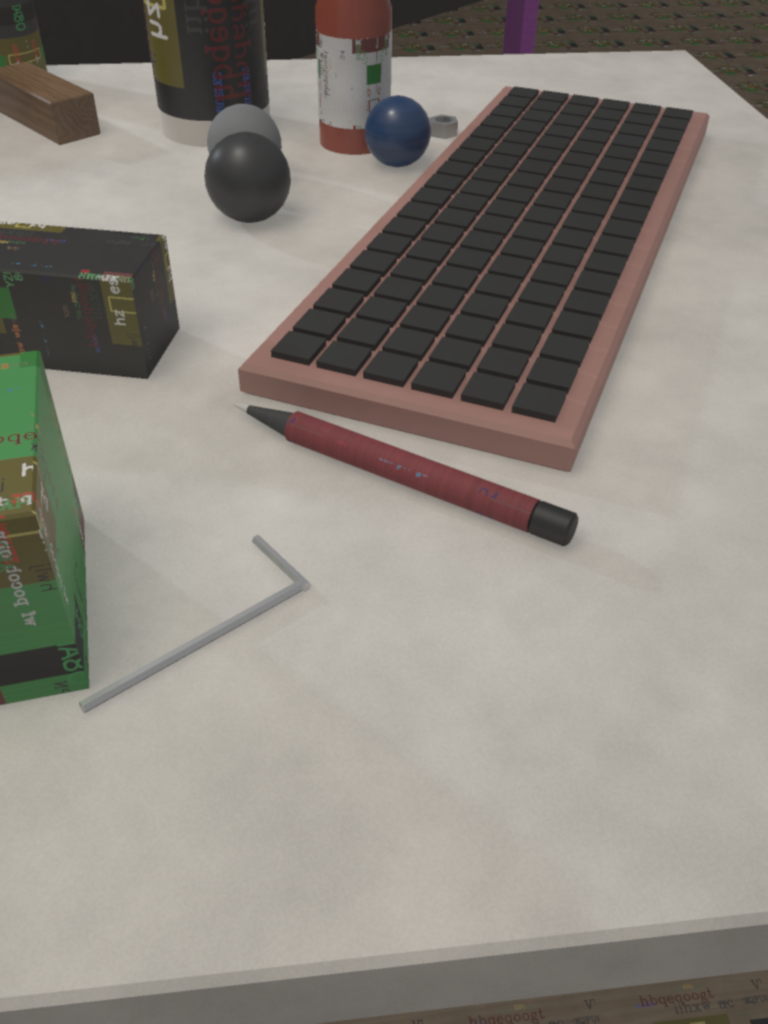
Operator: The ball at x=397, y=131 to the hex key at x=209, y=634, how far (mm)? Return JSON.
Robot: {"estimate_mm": 346}
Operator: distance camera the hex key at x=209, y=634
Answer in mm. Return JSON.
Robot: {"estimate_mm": 271}
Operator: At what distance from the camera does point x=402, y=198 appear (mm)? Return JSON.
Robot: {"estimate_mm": 474}
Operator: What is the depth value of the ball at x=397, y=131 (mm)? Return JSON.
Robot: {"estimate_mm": 513}
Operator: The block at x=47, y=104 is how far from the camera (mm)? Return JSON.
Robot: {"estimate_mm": 546}
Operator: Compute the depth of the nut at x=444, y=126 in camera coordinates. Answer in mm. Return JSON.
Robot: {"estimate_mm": 569}
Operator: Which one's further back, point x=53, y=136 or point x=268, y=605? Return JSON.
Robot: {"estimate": "point x=53, y=136"}
